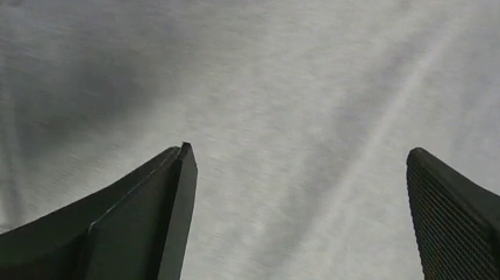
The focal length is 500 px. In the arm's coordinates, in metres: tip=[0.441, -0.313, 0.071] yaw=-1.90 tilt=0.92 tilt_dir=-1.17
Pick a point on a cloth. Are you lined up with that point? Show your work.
Cloth: pixel (318, 62)
Going straight down, the gripper lands at: (203, 110)
Gap right in the picture ≈ 0.057 m
Gap up in the picture ≈ 0.008 m
Picture right, in the arm's axes = (cos(yaw), sin(yaw)) = (cos(-1.90), sin(-1.90)) = (-0.323, -0.946)
Picture up, in the arm's axes = (-sin(yaw), cos(yaw)) = (0.946, -0.323)
Move = gap right · picture right + gap up · picture up = 0.057 · (-0.323, -0.946) + 0.008 · (0.946, -0.323) = (-0.011, -0.057) m
Target = tip + move = (0.441, -0.313) + (-0.011, -0.057) = (0.430, -0.370) m
Distance to move = √((-0.011)² + (-0.057)²) = 0.058 m
Lined up (within 0.02 m)? 0.058 ≥ 0.02, so no
